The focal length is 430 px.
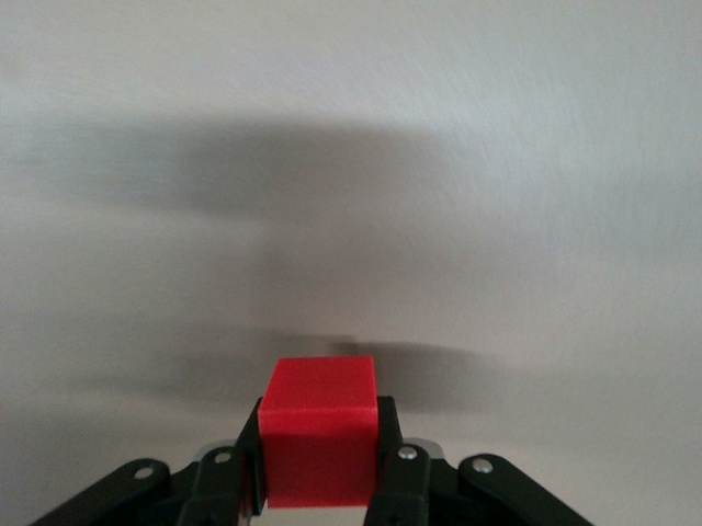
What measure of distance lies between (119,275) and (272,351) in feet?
0.226

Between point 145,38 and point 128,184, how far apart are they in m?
0.052

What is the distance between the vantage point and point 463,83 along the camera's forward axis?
0.474 feet

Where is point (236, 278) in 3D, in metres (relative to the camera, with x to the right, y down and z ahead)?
(-0.046, 0.006, 0.168)

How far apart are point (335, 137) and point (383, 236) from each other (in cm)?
4.0

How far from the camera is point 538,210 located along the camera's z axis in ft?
0.505

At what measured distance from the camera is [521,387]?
0.566 ft

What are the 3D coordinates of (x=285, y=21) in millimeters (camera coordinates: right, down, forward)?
(-23, -82, 142)

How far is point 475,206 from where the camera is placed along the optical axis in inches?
6.10

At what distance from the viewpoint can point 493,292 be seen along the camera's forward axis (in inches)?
6.41

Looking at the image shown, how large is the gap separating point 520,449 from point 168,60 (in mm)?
206

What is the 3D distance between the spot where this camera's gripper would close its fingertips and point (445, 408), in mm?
51

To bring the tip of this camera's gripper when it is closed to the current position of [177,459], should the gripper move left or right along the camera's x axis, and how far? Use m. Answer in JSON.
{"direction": "left", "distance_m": 0.070}

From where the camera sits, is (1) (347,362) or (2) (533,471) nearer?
(1) (347,362)

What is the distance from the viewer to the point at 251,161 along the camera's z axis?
155 mm

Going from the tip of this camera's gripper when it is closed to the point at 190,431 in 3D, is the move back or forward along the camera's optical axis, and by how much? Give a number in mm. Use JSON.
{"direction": "forward", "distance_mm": 23}

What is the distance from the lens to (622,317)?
0.162 meters

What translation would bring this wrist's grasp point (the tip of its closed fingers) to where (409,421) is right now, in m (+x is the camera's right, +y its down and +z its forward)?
(0.034, 0.007, 0.016)

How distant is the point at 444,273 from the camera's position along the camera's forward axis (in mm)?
162

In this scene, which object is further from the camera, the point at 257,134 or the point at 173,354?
the point at 173,354

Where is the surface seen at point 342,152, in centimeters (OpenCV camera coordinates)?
(-0.4, -4.0, 15.3)

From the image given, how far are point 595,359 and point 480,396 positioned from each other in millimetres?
47

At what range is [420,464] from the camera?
0.364 ft

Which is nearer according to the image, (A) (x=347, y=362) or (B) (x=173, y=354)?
(A) (x=347, y=362)

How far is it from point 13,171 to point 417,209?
155 mm
